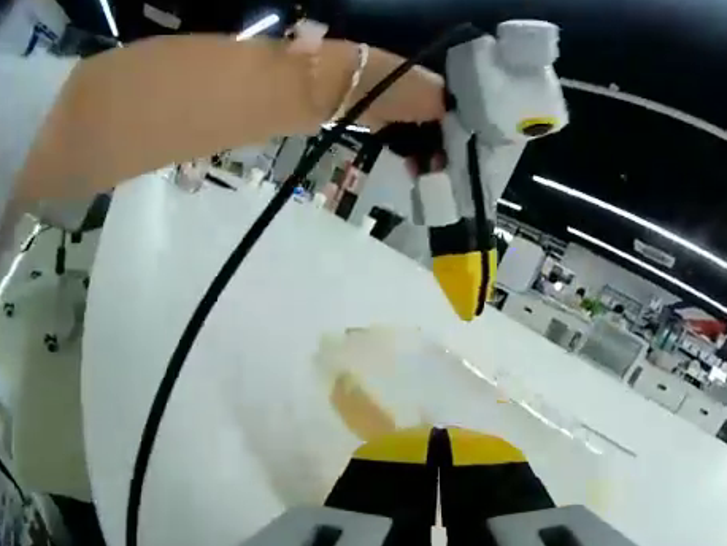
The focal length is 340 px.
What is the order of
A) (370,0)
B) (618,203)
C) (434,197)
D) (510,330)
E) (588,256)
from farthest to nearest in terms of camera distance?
1. (588,256)
2. (618,203)
3. (370,0)
4. (510,330)
5. (434,197)

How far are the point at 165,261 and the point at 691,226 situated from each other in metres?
4.91

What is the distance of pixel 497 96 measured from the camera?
0.522 ft

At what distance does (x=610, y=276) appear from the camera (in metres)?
3.94

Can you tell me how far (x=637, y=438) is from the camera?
396 millimetres

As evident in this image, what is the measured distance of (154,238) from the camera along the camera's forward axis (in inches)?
16.66

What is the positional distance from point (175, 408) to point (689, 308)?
18.616ft

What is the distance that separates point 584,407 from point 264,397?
55.7 centimetres

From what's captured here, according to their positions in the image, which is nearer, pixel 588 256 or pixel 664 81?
pixel 664 81

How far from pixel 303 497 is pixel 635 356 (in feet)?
7.32

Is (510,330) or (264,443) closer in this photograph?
(264,443)

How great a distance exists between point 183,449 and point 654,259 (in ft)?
17.47

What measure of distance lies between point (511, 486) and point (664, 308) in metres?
5.44

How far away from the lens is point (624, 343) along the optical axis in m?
1.61

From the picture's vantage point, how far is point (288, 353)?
1.067ft

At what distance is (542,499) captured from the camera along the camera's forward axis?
56mm

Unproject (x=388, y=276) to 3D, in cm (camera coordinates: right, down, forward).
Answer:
(6.6, 1.1, 89.9)

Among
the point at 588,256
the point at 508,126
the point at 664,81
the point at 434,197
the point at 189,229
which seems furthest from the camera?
the point at 588,256

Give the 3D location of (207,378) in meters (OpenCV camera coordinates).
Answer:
(-0.125, 0.078, 0.231)

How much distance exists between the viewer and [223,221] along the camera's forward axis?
688mm

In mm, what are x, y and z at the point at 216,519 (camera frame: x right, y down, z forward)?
(-84, 121, 125)

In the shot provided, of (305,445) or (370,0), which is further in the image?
(370,0)

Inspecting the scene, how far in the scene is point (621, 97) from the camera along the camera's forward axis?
1.76 metres
